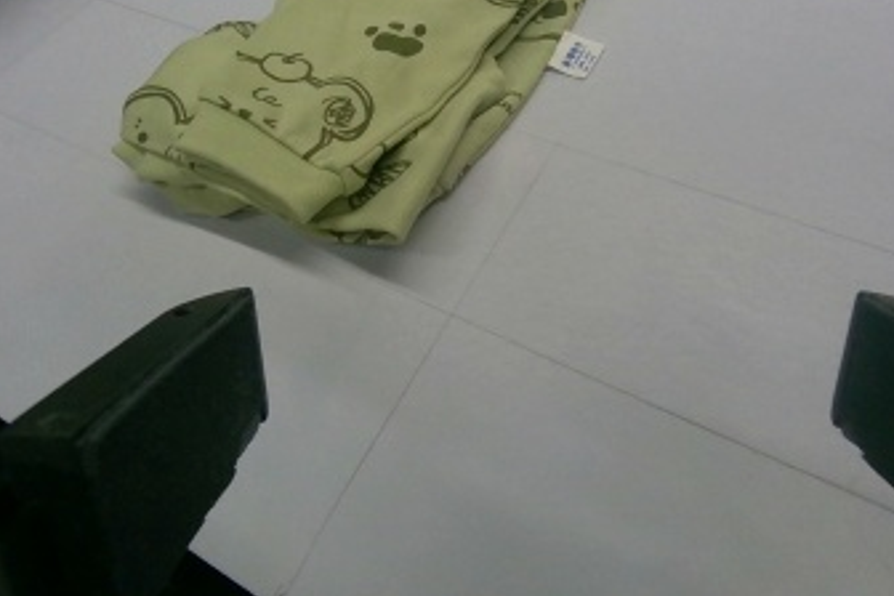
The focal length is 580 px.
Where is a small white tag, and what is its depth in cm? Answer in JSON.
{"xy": [578, 51], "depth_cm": 28.0}
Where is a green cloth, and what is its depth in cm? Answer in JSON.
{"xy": [317, 115], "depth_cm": 23.0}
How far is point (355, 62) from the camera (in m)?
0.250
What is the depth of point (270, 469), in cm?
19.3
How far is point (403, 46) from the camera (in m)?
0.258
